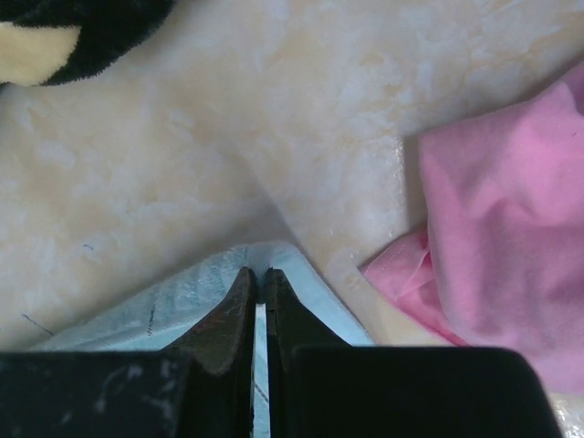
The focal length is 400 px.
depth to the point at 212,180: 21.8 cm.
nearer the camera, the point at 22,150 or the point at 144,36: The point at 144,36.
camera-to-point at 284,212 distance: 21.6 cm.
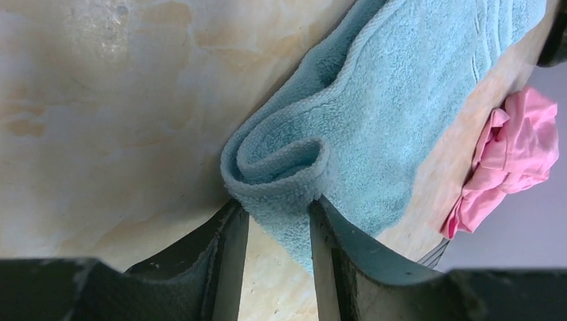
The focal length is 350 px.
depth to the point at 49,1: 7.2 cm.
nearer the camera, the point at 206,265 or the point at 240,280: The point at 206,265.
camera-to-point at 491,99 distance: 44.6 cm.
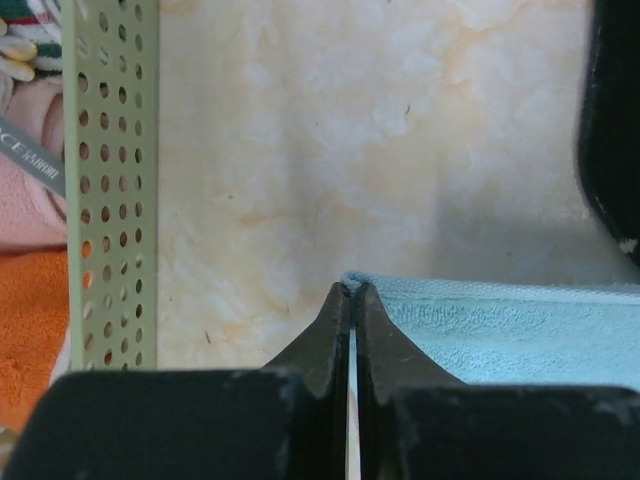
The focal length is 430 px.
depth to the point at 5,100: 19.7 cm.
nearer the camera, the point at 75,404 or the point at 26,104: The point at 75,404.
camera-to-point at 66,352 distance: 20.7 cm.
